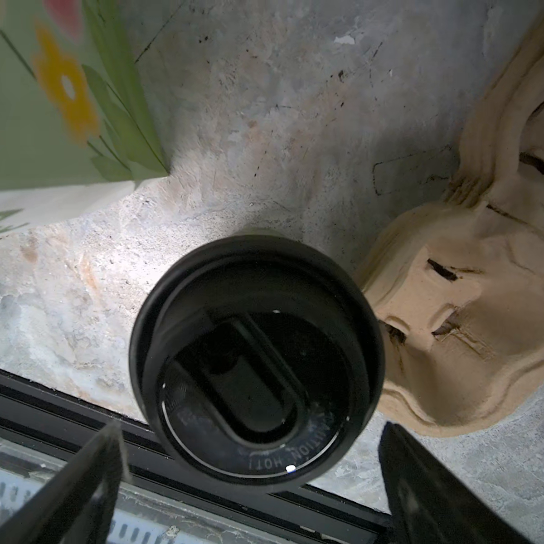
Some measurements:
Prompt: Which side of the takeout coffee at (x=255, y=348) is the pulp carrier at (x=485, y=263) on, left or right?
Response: Right

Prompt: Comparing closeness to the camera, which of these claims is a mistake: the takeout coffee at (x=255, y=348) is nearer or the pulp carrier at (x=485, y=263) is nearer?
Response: The pulp carrier is nearer

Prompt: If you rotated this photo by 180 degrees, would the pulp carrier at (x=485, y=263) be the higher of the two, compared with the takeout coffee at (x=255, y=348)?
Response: No

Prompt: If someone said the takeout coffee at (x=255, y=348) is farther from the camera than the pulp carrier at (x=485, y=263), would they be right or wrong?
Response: Wrong

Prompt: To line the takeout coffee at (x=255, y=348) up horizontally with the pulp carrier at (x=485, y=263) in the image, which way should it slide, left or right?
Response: Right

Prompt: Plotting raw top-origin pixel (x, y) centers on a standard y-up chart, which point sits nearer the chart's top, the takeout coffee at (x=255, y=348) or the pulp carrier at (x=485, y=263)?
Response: The takeout coffee

